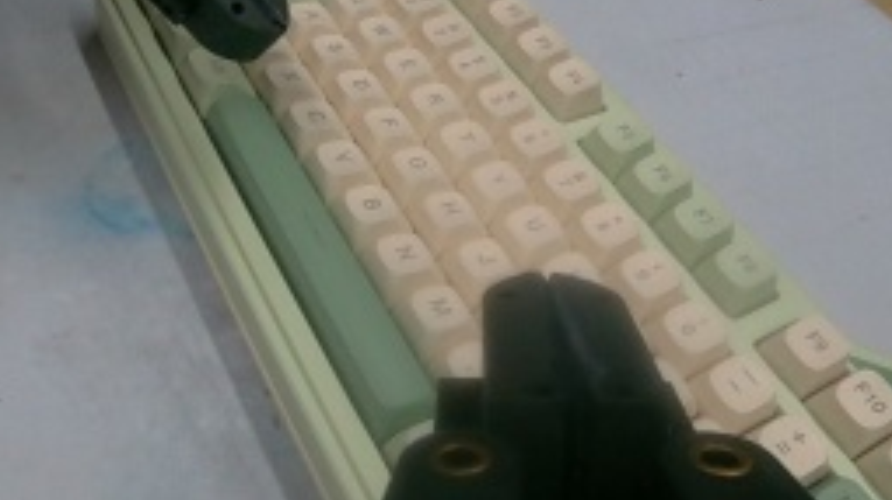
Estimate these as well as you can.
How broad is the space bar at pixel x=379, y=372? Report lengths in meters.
0.017 m.
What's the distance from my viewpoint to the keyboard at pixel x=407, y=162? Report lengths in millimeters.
218 mm.
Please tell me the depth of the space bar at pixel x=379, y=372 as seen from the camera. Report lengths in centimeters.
17.7 cm.
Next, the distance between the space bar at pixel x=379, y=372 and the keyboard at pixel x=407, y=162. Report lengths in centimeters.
7.1 cm.
